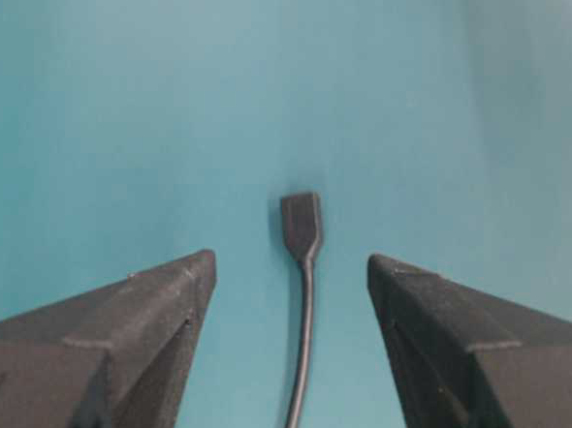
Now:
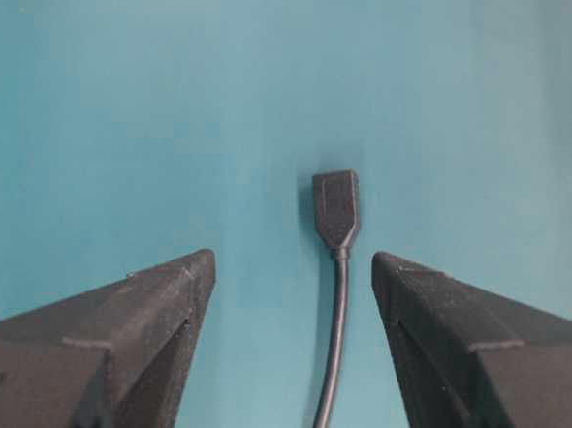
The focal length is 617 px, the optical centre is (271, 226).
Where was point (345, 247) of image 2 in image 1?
[310, 258]
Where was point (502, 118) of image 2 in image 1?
[443, 143]
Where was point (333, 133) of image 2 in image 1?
[297, 160]
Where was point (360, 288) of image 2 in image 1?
[324, 294]
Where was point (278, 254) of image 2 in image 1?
[251, 267]
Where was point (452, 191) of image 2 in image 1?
[402, 207]
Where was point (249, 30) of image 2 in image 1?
[222, 74]
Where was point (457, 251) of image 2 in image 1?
[408, 259]
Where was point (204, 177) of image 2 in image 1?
[184, 202]
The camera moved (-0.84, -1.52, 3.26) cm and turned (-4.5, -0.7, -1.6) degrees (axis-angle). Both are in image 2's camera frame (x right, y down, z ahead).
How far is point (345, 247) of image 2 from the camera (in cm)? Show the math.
Match in image 1: (310, 258)
Lens distortion: small
Without the rotation = (310, 258) rotated by (4.5, 0.7, 1.6) degrees = (317, 211)
Disparity in y = 211 - 247 = -36 px
Pixels from centre = 211 - 226 = -15 px
Depth = (focal length * move down - pixels from centre * move ahead) / disparity = (617 * (-1.52) - (-15) * 3.26) / (-36) = (-937.84 - (-48.9)) / (-36) = -888.94 / (-36) = 24.7 cm
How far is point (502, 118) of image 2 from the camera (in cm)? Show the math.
Match in image 1: (443, 143)
Lens distortion: small
Without the rotation = (443, 143) rotated by (4.5, 0.7, 1.6) degrees = (457, 98)
Disparity in x = 457 - 502 = -45 px
Pixels from centre = 457 - 271 = 186 px
Depth = (focal length * move right - pixels from centre * move ahead) / disparity = (617 * (-0.84) - 186 * 3.26) / (-45) = (-518.28 - 606.36) / (-45) = -1124.64 / (-45) = 25.0 cm
